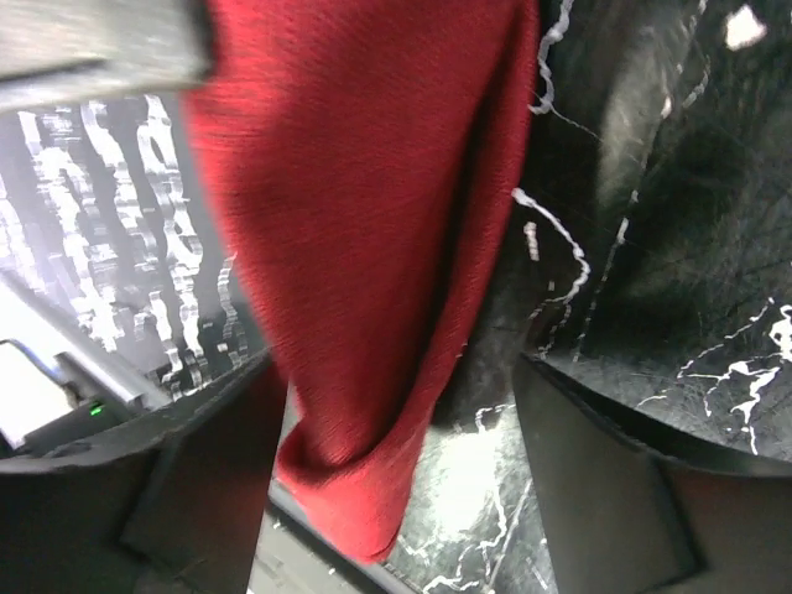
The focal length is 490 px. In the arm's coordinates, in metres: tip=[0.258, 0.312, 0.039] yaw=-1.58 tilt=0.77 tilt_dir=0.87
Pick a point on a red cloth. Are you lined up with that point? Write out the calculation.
Red cloth: at (359, 133)
Spot straight below the gripper: (395, 365)
Gap right in the image ≈ 0.020 m (measured in the arm's xy plane; from this camera angle, the point appears left of the landing spot)
Gap up in the image ≈ 0.071 m
Image right, in the arm's axes = (cos(yaw), sin(yaw)) = (cos(-1.58), sin(-1.58)) = (-0.009, -1.000)
Image up, in the arm's axes = (-sin(yaw), cos(yaw)) = (1.000, -0.009)
Move = gap right × image right + gap up × image up = 0.020 × (-0.009, -1.000) + 0.071 × (1.000, -0.009) = (0.071, -0.021) m
New position = tip + move = (0.258, 0.312) + (0.071, -0.021) = (0.329, 0.291) m
Distance to move = √(0.071² + (-0.021)²) = 0.074 m
Lined up (within 0.02 m)? 0.074 ≥ 0.02, so no
